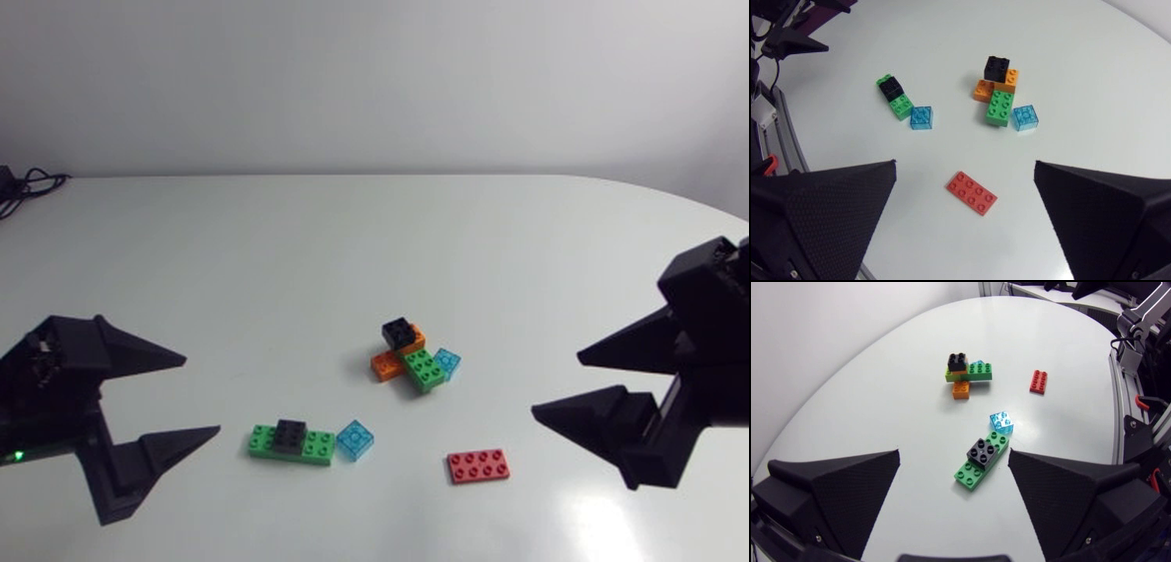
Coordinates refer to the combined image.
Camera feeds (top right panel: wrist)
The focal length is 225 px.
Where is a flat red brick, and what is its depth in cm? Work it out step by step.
Position in the image: (972, 192)
Opposite edges: (963, 203), (978, 183)
Size in pixels = √((978 - 963)² + (203 - 183)²) = 25 px
True size ≈ 3.2 cm
Depth = focal length × true size / size in pixels = 225 × 3.2 / 25 = 28.8 cm
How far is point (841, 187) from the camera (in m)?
0.062
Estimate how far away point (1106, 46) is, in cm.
44.1
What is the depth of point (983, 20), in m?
0.505
